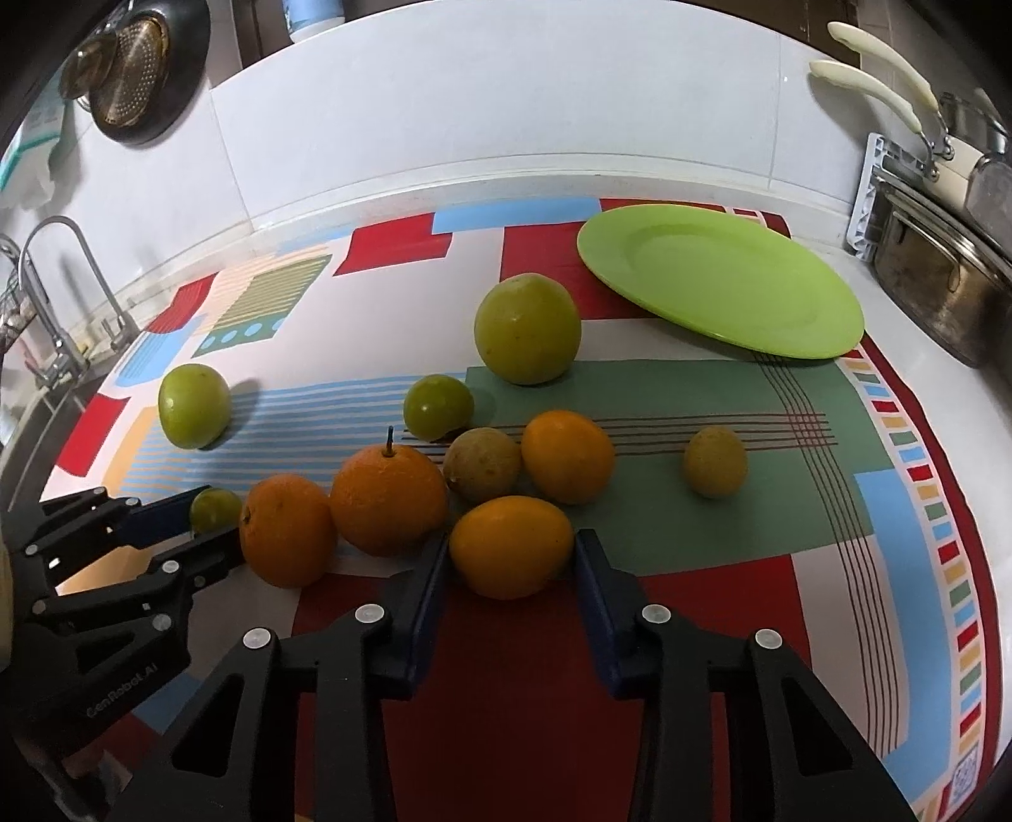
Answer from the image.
> Measuring distance in pixels from the image's bottom edge, which of the small orange fruit @ (511, 547) or the larger green fruit @ (529, 329) is farther?
The larger green fruit
> Should the camera swing left or right to carry the light green plate @ (721, 279) away from the centre of the view?
Left
> Which side edge, left or right, could the light green plate @ (721, 279) reach with the shorter sideways trip?
Right
> A shout from the camera bounces off each object. Which of the larger green fruit @ (529, 329) or the small orange fruit @ (511, 547) sends its echo back slower?
The larger green fruit
